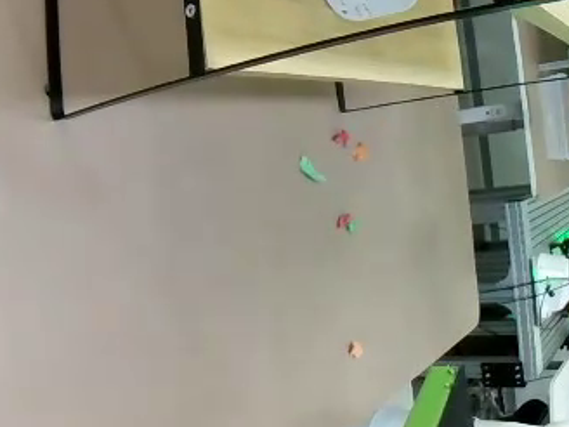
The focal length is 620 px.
Give me the depth of the point at (33, 51). In inches, please. Return JSON.

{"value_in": 18.6}

From where this photo was taken, how far away is the point at (37, 6), in inches? Return JSON.

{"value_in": 18.7}

Need depth of the point at (35, 184) from the camera. In inches, please. Return JSON.

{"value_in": 18.4}

How far do you reckon the point at (70, 223) is from the point at (33, 51), in inches? Return JSON.

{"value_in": 5.6}

